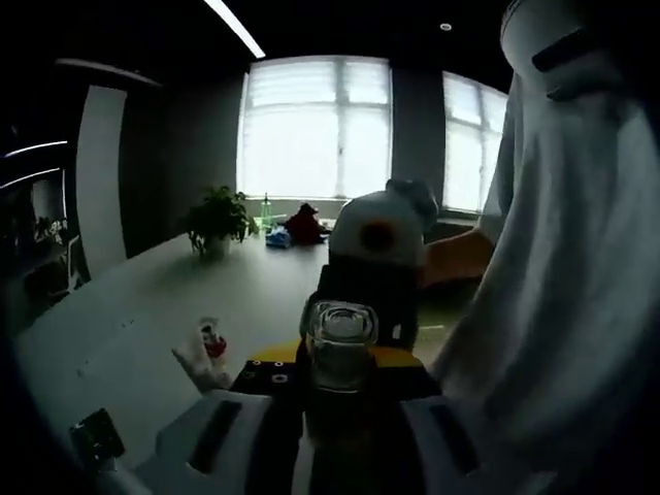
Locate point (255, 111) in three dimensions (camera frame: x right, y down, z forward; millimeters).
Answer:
(-963, -1643, 2152)

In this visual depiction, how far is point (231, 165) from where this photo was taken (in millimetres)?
2289

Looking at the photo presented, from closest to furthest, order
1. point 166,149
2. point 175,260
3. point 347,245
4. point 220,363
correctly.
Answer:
1. point 347,245
2. point 220,363
3. point 175,260
4. point 166,149

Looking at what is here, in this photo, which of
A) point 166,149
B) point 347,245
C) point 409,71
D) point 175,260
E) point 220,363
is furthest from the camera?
point 166,149

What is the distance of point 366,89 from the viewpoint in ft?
6.733

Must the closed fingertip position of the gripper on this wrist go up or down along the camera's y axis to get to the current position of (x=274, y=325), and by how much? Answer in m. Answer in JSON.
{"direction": "down", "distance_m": 0.158}

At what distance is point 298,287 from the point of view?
29.87 inches

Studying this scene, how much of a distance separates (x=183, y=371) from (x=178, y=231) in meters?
2.880

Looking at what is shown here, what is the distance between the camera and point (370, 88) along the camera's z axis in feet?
6.708

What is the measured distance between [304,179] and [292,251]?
1.533m

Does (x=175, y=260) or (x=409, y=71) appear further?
(x=409, y=71)

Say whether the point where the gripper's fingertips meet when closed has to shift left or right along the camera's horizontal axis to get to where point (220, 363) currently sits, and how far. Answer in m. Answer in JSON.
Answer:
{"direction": "left", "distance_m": 0.169}

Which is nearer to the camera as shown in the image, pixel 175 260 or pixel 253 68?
pixel 175 260

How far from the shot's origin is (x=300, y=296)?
0.701 meters

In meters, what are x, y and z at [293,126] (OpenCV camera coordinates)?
(-0.478, -1.402, 2.221)

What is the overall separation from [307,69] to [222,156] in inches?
58.77

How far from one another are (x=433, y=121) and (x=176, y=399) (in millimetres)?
2923

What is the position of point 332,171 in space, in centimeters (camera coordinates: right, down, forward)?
(-2.4, -86.7, 239.6)

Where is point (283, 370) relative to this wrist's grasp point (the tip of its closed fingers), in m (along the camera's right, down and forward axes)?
(-0.021, 0.005, -0.038)

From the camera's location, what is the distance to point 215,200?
928mm

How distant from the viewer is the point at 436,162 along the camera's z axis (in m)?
2.215

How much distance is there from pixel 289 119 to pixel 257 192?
3.162ft

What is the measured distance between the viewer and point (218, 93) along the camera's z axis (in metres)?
1.962

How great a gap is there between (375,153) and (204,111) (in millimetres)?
2254

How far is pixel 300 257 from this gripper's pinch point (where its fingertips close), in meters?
0.934

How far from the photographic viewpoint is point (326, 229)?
4.841ft

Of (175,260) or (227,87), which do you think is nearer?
(175,260)
